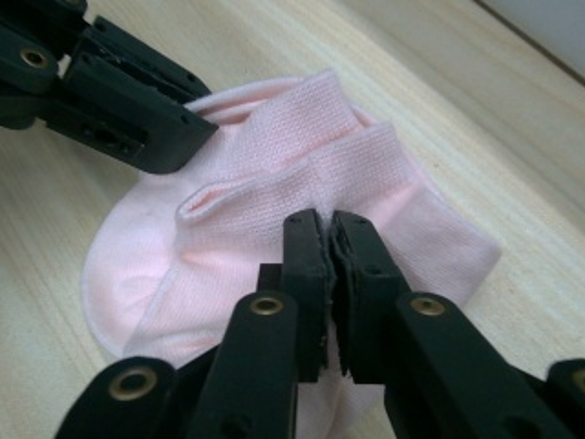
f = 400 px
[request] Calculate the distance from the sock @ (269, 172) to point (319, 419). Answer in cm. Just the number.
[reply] 5.8
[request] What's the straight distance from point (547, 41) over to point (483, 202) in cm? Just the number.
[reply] 6.6
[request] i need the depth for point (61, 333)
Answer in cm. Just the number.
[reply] 11.9
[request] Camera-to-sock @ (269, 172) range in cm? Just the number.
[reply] 10.0
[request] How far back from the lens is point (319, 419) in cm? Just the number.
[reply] 8.6
